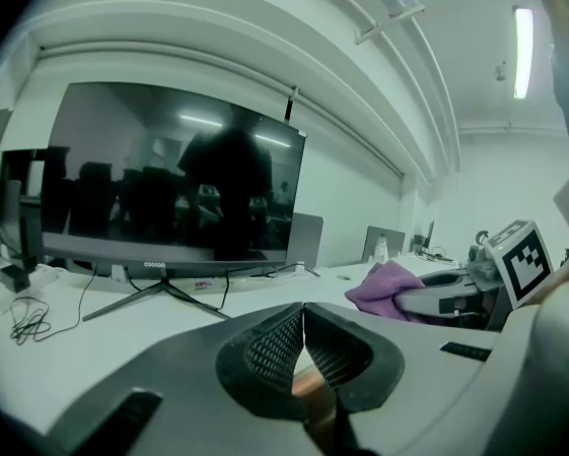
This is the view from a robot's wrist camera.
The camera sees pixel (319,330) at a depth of 3.2 inches.
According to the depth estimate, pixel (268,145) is 12.9 inches from the camera.
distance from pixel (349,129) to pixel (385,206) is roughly 37.4 inches
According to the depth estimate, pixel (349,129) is 40.2 inches from the camera.
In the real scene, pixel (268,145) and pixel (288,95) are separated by 29.7 inches, point to point.
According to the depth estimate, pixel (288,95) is 30.1 inches from the camera.
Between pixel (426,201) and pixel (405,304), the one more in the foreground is pixel (405,304).
